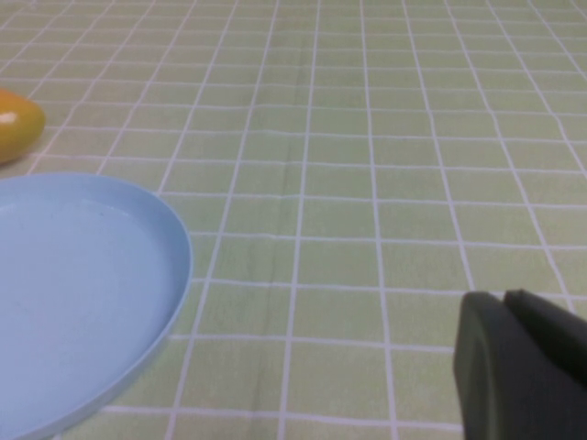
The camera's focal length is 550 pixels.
[request] If I'm looking through this camera, how far away is the spot at (539, 147)? [centimetres] Round it. Answer in a sentence.
[reply] Looking through the camera, the spot at (539, 147) is about 43 cm away.
[request] Depth estimate for the spot at (343, 395), please. [centimetres] Round it. Answer in a sentence.
[reply] From where the picture was taken, the spot at (343, 395) is about 26 cm away.
[request] What distance is the spot at (493, 245) from the camera at? [centimetres] Round it. Answer in a sentence.
[reply] The camera sees the spot at (493, 245) at a depth of 34 cm.
[request] Which one is deeper in the image, the spot at (136, 338) or the spot at (436, 51)? Answer in a sentence.
[reply] For the spot at (436, 51) versus the spot at (136, 338), the deeper object is the spot at (436, 51).
[request] Compare the depth of the spot at (395, 381) and the spot at (568, 166). Which is farther? Answer in a sentence.
[reply] From the camera's viewpoint, the farther of the spot at (395, 381) and the spot at (568, 166) is the spot at (568, 166).
[request] In three-dimensional space, how far apart are the spot at (436, 51) and the spot at (343, 395)? [centimetres] Round it. Answer in a sentence.
[reply] The distance from the spot at (436, 51) to the spot at (343, 395) is 43 cm.
[request] How far do you reckon the spot at (493, 245) is from the spot at (539, 147)? [centimetres] Round it. Answer in a sentence.
[reply] The distance of the spot at (493, 245) from the spot at (539, 147) is about 13 cm.
